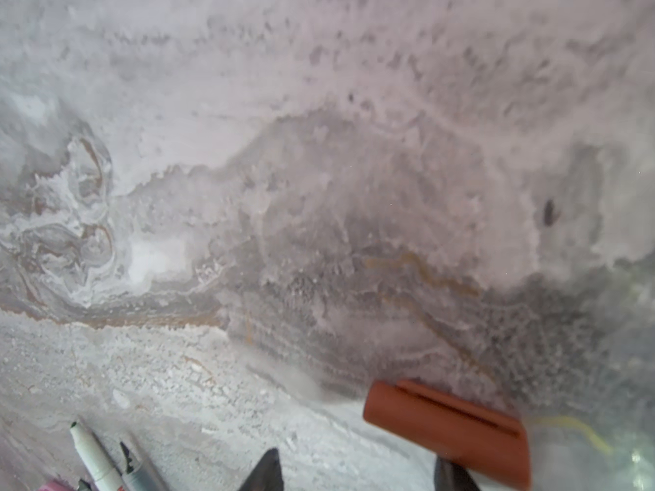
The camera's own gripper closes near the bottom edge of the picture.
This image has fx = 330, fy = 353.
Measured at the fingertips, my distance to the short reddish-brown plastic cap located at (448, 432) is 3.0 centimetres.
